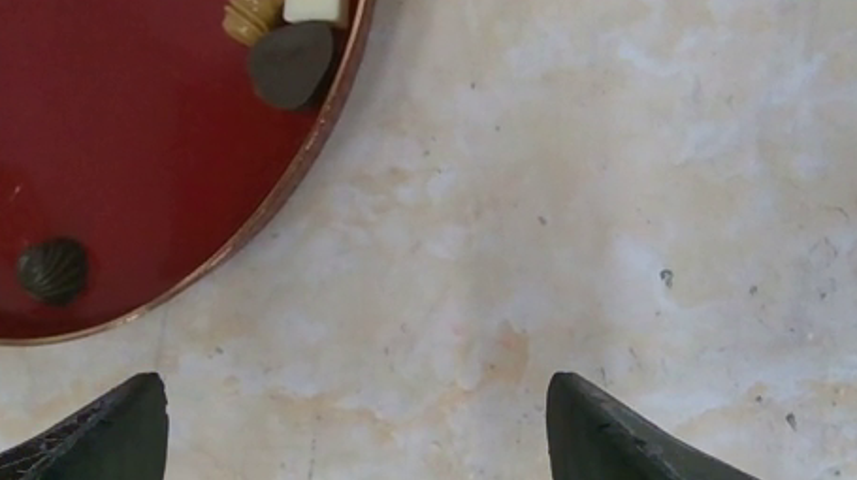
Query: Is the chocolate @ x=292, y=55 within 0.02 metres of the gripper's line of approach? Write 1 for yes and 0 for no.
Result: 0
Query: how far till the fingertips are even with the chocolate @ x=292, y=55
Answer in meters. Just the number.
Result: 0.166
Query: Estimate how far from the lens the red plate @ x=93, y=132 is. Answer in meters. Just the number.
Result: 0.340
Query: Lateral offset direction of the red plate relative to the TCP: left or right?
Result: left
